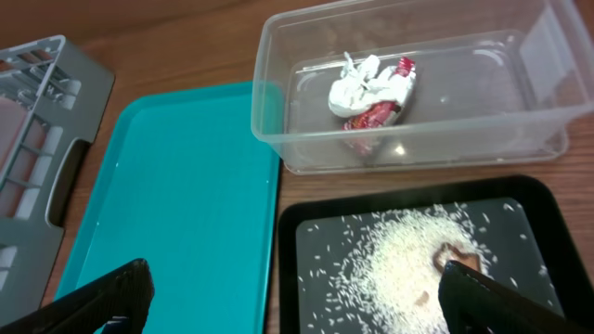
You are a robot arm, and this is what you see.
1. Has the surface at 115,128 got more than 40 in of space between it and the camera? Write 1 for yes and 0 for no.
0
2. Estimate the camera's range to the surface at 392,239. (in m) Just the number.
0.334
